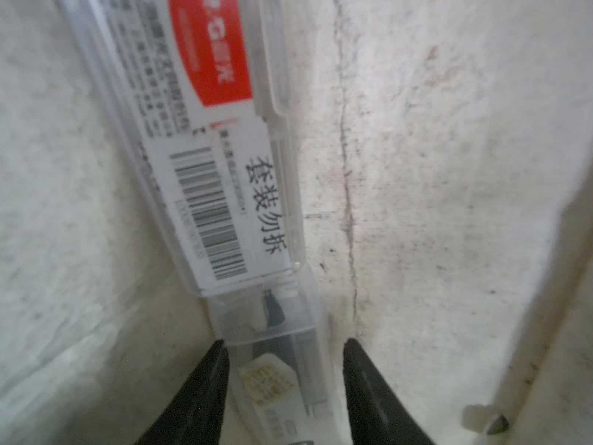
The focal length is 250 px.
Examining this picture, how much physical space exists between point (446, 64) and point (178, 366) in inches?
4.96

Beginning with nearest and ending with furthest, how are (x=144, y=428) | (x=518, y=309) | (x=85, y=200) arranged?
(x=85, y=200), (x=144, y=428), (x=518, y=309)

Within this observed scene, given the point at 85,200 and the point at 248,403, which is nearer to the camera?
the point at 85,200

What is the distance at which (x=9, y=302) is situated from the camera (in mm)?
52

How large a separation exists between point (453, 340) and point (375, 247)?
0.219ft

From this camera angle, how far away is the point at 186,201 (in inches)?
2.58

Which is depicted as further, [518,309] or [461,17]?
[518,309]

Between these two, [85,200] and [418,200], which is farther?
[418,200]

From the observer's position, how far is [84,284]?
6.2 cm

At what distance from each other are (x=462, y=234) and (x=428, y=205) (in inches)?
0.75

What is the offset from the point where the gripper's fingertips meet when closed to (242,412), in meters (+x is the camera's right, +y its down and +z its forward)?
(-0.019, 0.023, 0.005)

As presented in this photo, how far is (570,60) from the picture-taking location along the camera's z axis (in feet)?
0.242

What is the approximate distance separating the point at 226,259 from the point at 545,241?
11.7 centimetres

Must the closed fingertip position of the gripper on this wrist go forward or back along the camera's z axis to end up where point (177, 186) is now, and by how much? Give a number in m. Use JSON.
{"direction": "back", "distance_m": 0.033}

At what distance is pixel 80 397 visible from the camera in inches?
2.60

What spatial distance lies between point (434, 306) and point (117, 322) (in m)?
0.120

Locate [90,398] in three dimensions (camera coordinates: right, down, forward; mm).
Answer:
(-58, 46, 68)

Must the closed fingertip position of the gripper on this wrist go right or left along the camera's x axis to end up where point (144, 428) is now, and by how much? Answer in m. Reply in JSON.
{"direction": "left", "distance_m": 0.049}

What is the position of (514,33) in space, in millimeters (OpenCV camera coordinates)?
(61, -49, 70)

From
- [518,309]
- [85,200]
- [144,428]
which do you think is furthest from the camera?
[518,309]

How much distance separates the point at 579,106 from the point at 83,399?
0.542 ft

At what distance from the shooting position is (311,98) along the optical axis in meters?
0.072

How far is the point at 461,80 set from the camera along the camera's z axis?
0.245ft

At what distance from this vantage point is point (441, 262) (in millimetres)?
102

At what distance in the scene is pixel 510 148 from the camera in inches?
3.26

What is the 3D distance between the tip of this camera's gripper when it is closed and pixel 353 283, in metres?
0.037

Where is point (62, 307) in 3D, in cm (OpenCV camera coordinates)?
(-5.7, 1.9, 5.9)
